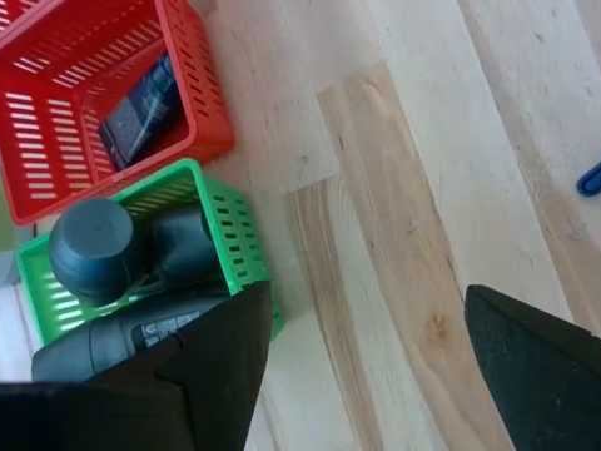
Between point (133, 83) and point (496, 28), the object deeper in the scene is point (133, 83).
Of point (497, 386) and point (95, 173), the one in front from the camera's view is point (497, 386).
Of point (510, 412) and point (292, 80), the camera is closer to point (510, 412).
Taking depth into account, point (497, 386) and point (133, 83) are 29.6 centimetres apart.
Point (292, 80) lies at a distance from point (496, 28) of about 11.4 centimetres.
